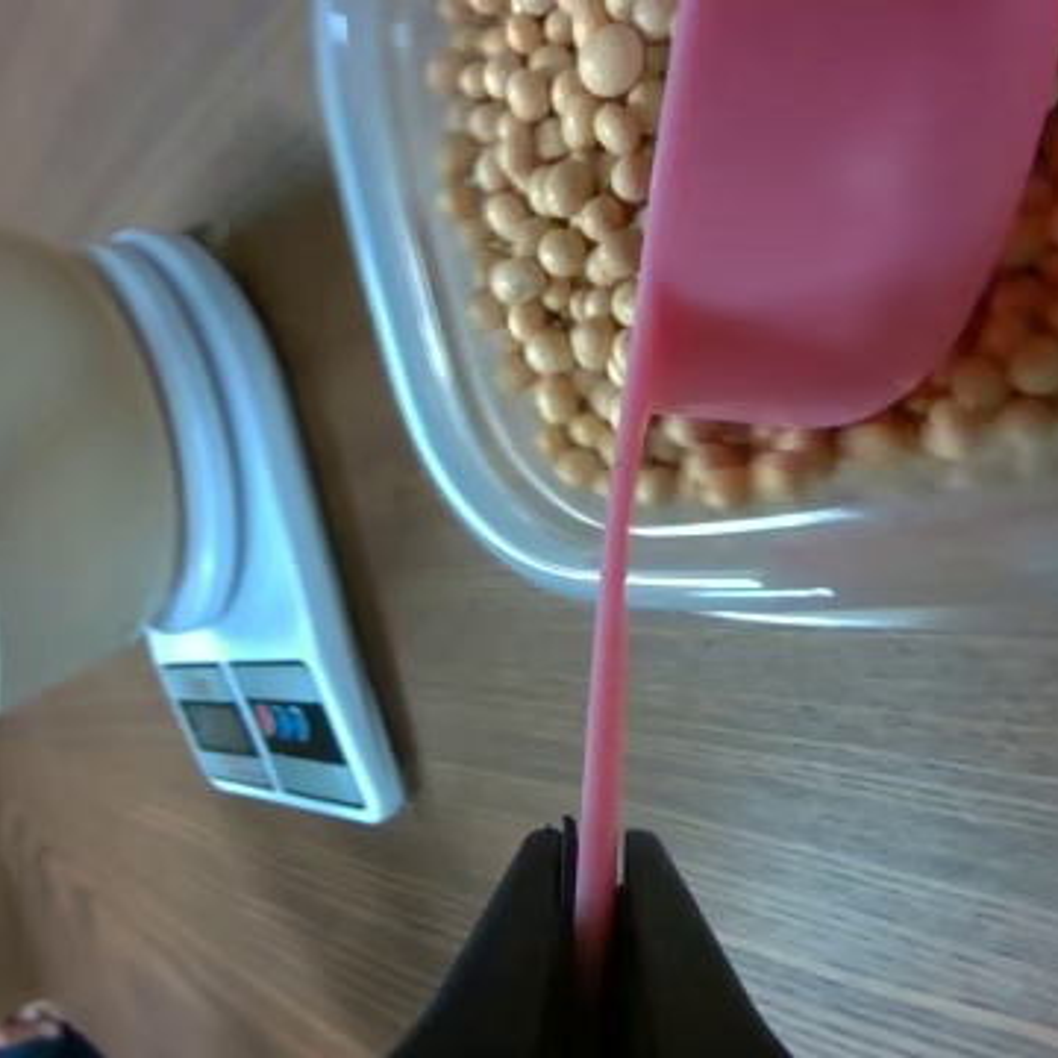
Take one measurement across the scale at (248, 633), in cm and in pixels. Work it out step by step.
Physical size ≈ 21.0 cm
Opposite edges: (133, 234), (302, 806)
Size in the image = √((302 - 133)² + (806 - 234)²) = 596 px
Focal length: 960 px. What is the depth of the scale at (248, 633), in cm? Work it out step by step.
Depth = focal length × physical size / size in the image = 960 × 21.0 / 596 = 33.8 cm
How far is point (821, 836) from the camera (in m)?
0.202
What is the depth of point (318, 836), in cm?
38.8
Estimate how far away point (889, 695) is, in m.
0.183
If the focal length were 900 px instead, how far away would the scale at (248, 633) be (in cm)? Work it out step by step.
Depth = focal length × physical size / size in the image = 900 × 21.0 / 596 = 31.7 cm
